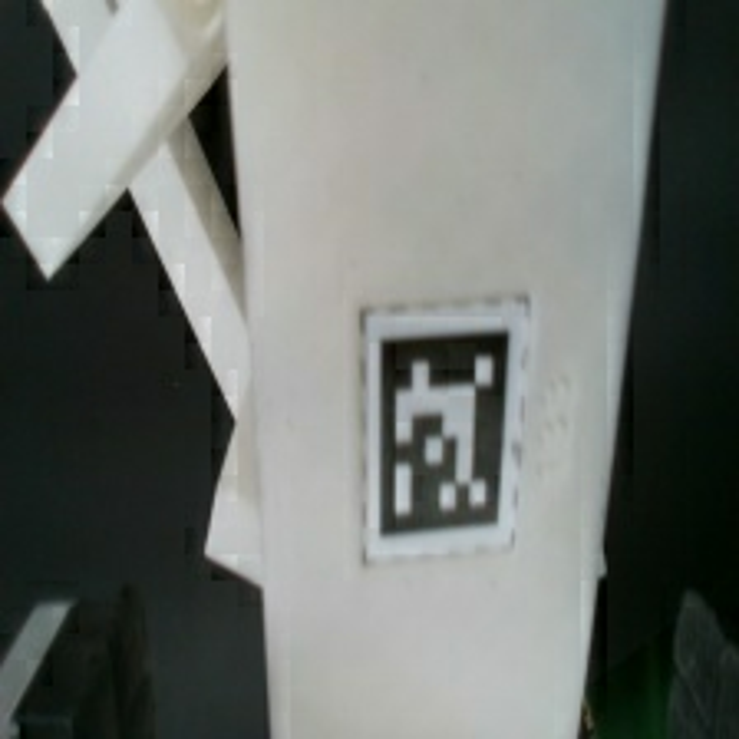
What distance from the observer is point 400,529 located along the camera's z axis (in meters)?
0.084

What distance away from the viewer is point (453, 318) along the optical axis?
0.077 metres

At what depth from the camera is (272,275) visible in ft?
0.236

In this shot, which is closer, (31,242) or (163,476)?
(31,242)

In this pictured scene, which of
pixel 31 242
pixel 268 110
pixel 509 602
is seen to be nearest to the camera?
pixel 268 110

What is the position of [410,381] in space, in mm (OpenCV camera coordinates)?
(5, 1, 78)

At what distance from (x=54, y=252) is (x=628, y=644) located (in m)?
0.320

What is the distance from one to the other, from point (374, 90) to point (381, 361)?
0.071 ft

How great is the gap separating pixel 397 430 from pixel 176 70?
6.2 centimetres

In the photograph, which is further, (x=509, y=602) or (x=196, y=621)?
(x=196, y=621)

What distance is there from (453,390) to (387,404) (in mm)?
10

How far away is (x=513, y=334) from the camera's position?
7.8cm

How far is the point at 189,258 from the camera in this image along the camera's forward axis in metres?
0.224

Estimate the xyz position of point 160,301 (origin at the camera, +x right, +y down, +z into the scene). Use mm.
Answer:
(-104, -17, 253)

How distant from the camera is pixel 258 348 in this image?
74mm

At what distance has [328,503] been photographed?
0.082 meters

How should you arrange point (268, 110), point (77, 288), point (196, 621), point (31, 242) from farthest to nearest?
point (196, 621), point (77, 288), point (31, 242), point (268, 110)

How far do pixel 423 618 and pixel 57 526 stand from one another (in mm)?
265

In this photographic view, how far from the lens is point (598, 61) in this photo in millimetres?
70

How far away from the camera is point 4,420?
0.266m

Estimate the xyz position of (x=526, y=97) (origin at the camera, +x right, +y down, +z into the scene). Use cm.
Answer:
(2.0, -2.0, 7.0)

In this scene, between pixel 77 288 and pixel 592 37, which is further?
pixel 77 288

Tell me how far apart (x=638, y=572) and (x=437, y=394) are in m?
0.272
